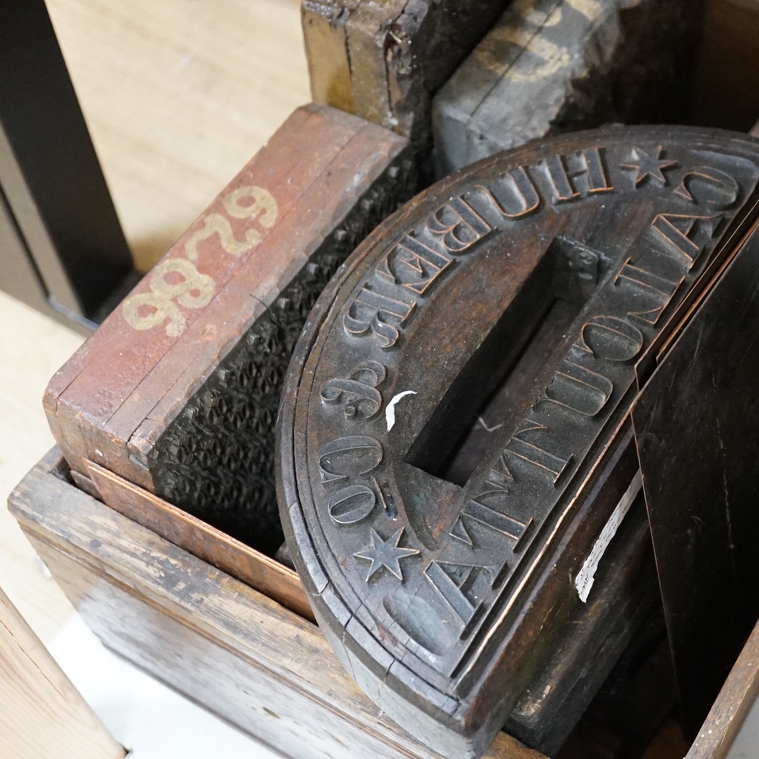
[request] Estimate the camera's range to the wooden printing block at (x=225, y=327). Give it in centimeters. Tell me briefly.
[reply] I'd estimate 80.8 centimetres.
